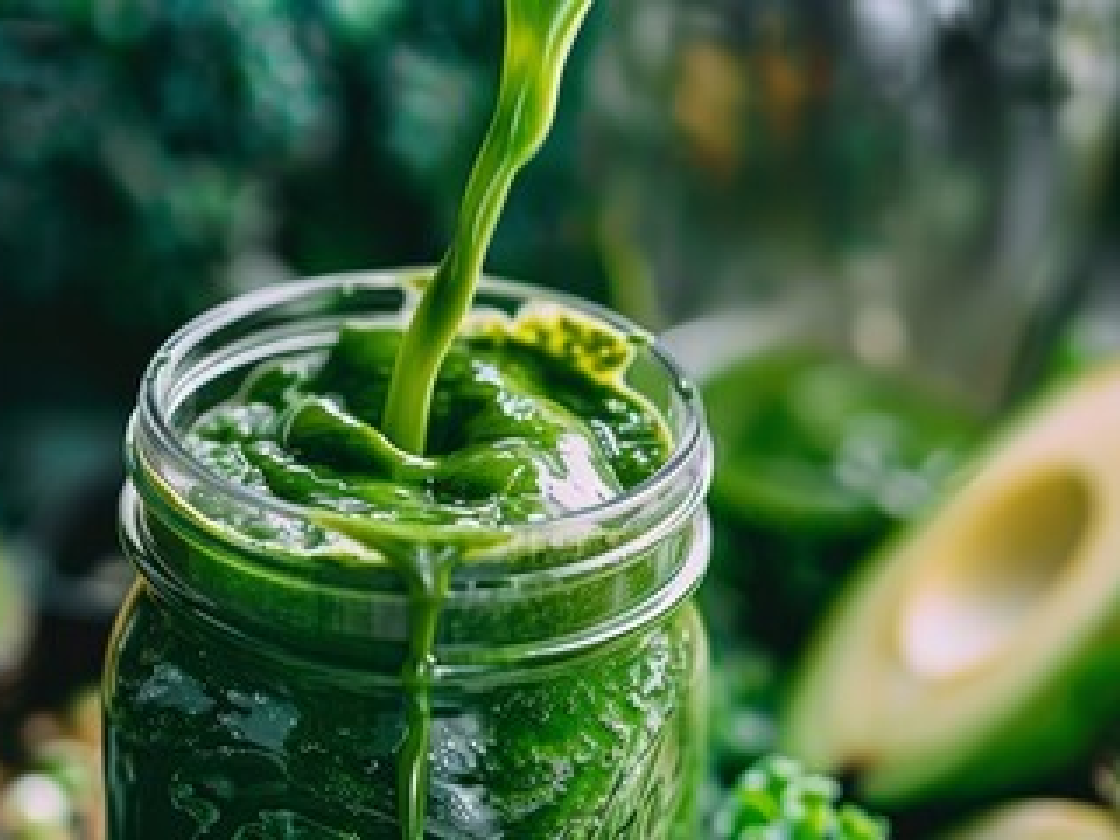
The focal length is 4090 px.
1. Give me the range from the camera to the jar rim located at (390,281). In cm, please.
56.5 cm
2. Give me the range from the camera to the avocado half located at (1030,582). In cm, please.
68.7 cm
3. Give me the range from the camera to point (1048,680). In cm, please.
65.3 cm
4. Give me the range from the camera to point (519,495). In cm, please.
51.9 cm
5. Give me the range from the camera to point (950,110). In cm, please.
76.2 cm
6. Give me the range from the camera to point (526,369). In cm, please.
55.1 cm
